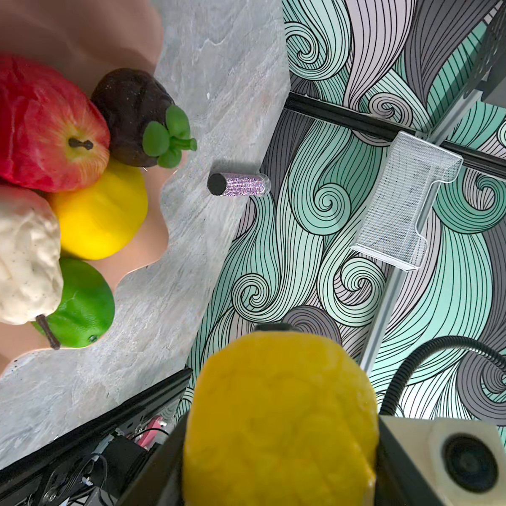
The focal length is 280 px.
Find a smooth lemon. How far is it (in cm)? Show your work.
Pixel: (283, 434)
Edges: (187, 419), (377, 418)
Size in pixels = √((377 − 187)² + (419 − 418)²) = 190 px
Real size ≈ 4.9 cm
Depth = focal length × real size / size in pixels = 280 × 4.9 / 190 = 7.2 cm
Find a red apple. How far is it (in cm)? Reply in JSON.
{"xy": [49, 135], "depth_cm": 14.9}
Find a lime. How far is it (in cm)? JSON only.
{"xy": [80, 320], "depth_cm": 19.3}
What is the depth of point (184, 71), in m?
0.34
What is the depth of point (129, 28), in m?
0.19
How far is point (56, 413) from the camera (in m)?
0.33
